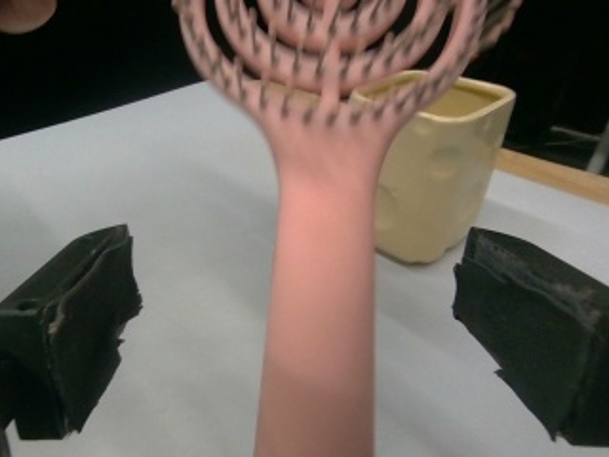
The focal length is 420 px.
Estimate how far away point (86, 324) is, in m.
0.07
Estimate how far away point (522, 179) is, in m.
0.38
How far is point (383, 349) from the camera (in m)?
0.23
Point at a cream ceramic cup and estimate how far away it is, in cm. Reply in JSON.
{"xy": [442, 155], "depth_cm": 23.5}
